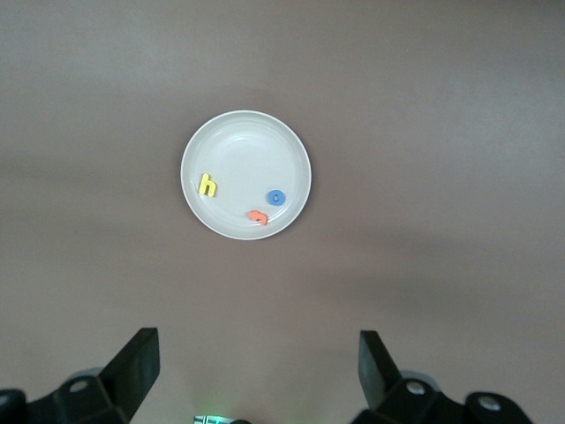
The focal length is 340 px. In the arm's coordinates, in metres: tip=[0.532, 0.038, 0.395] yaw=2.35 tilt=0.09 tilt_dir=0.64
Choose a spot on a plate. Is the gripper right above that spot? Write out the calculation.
Plate: at (245, 172)
Spot straight below the gripper: (278, 200)
Offset right in the picture ≈ -0.051 m
Offset up in the picture ≈ 0.044 m
Picture right, in the arm's axes = (cos(yaw), sin(yaw)) = (cos(2.35), sin(2.35)) = (-0.703, 0.711)
Picture up, in the arm's axes = (-sin(yaw), cos(yaw)) = (-0.711, -0.703)
Move = offset right * picture right + offset up * picture up = -0.051 * (-0.703, 0.711) + 0.044 * (-0.711, -0.703) = (0.005, -0.067) m
Goal = tip + move = (0.532, 0.038) + (0.005, -0.067) = (0.537, -0.029) m
Length of the move = sqrt(0.005^2 + (-0.067)^2) = 0.067 m
Lined up (within 0.02 m)? 0.067 >= 0.02, so no
